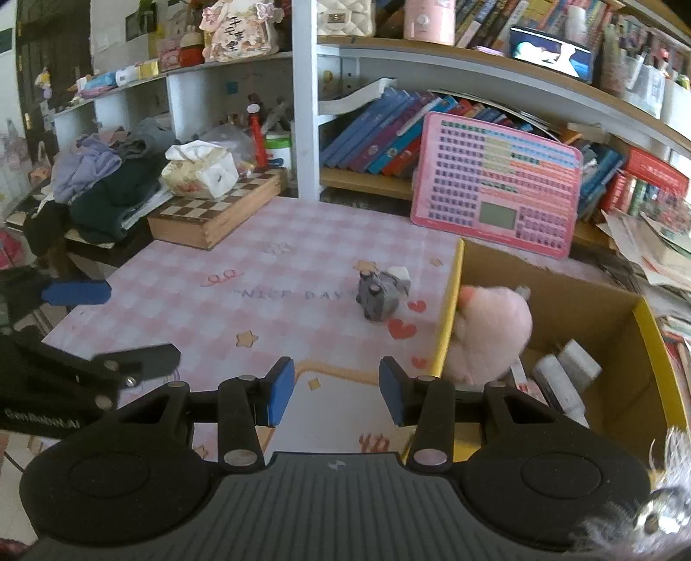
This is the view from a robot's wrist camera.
Can you tell how much farther the camera is from the small grey toy at (379,295) than from the pink plush at (492,336)? Tell me briefly.
Answer:
Estimated 0.105 meters.
Can you tell how much farther the camera is from the surface at (448,104) than from the yellow cardboard box at (450,302)? Tell me briefly.
Answer:
Estimated 0.291 meters.
Can you tell how much farther the camera is from the surface at (333,273) than from the surface at (595,285)? Tell me briefly.
Answer:
Estimated 0.197 meters.
